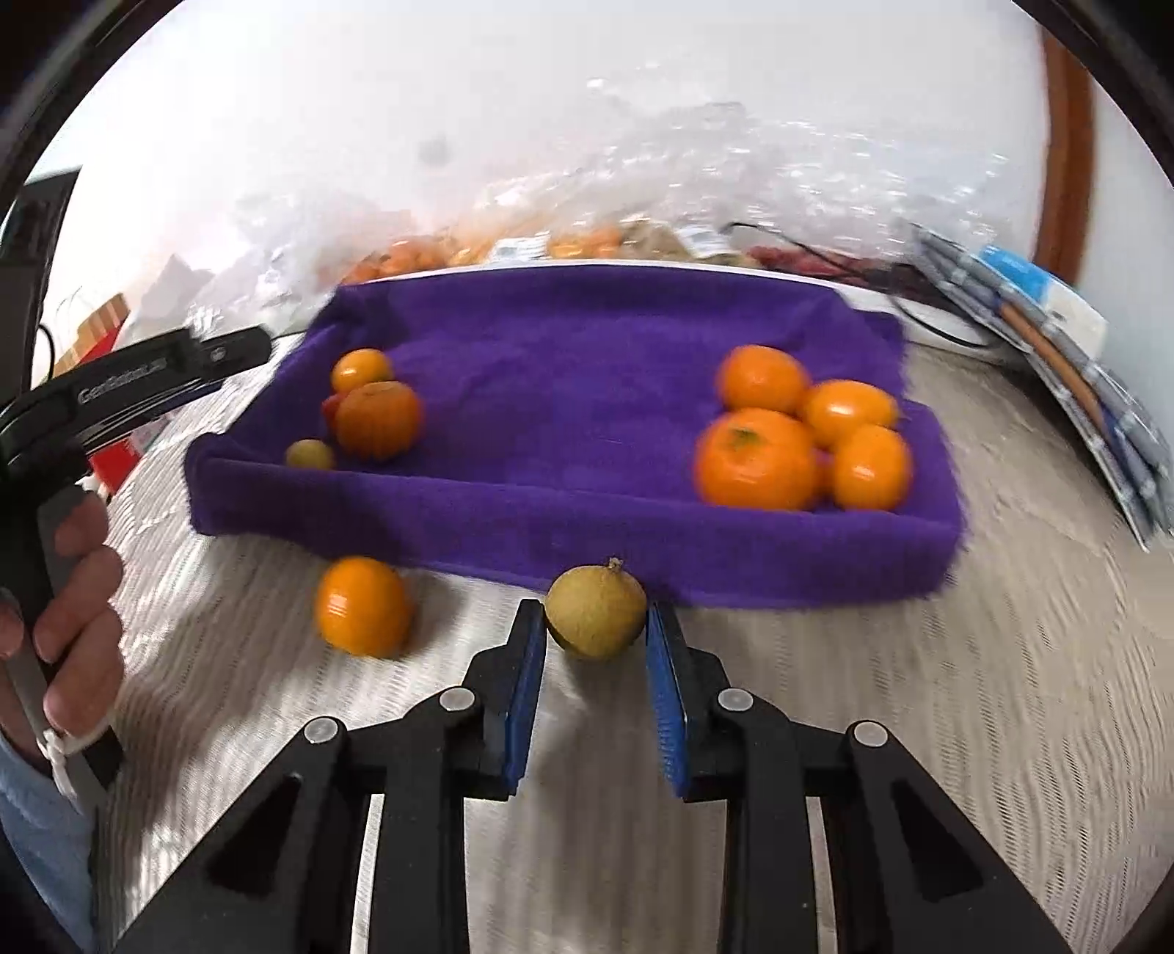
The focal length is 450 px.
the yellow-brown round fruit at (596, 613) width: 0.026 m
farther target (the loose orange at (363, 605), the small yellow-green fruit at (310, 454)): the small yellow-green fruit
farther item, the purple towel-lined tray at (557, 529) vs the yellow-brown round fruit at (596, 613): the purple towel-lined tray
